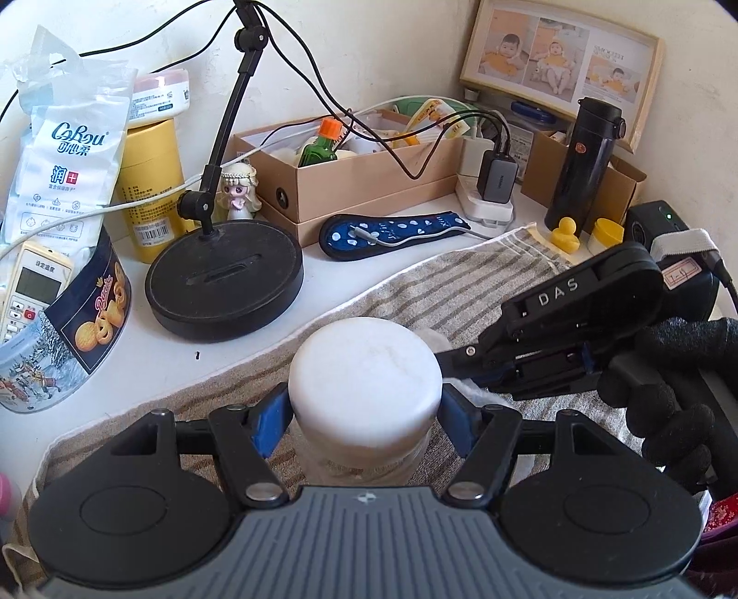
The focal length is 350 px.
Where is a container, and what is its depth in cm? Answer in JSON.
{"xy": [365, 392], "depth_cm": 11.4}
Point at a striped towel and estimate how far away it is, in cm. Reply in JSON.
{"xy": [461, 286], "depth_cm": 34.2}
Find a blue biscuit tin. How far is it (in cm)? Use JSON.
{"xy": [79, 332], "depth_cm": 21.4}
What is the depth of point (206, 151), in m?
0.401
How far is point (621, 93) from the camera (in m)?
0.366
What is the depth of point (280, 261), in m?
0.312
